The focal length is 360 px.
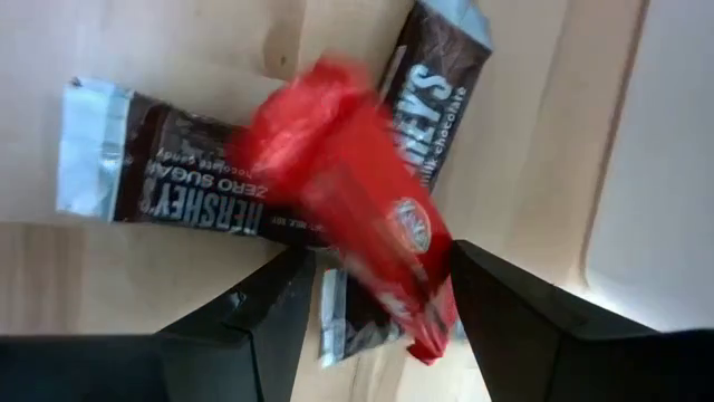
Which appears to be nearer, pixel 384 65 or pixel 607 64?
pixel 384 65

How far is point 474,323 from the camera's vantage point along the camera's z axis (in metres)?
0.090

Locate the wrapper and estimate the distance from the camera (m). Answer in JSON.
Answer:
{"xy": [418, 302], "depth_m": 0.096}

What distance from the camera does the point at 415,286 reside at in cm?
9.5

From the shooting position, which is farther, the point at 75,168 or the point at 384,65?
the point at 384,65

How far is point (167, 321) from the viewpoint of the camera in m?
0.097

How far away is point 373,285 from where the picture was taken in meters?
0.092

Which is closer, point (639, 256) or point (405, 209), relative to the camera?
point (405, 209)

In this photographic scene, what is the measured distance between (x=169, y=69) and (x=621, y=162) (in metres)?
0.162

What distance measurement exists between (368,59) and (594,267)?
130 mm

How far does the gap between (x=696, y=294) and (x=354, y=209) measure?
0.398 ft

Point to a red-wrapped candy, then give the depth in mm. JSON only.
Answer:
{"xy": [357, 191], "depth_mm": 84}

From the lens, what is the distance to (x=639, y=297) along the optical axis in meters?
0.135

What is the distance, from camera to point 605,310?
6.6 cm

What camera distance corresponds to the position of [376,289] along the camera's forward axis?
0.093 metres

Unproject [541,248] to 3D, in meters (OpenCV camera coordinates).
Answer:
(0.076, 0.020, 0.146)

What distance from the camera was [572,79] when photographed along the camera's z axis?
132 millimetres

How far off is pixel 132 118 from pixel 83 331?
0.181 feet

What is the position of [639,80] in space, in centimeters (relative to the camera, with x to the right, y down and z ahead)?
(11.0, -4.5, 13.8)
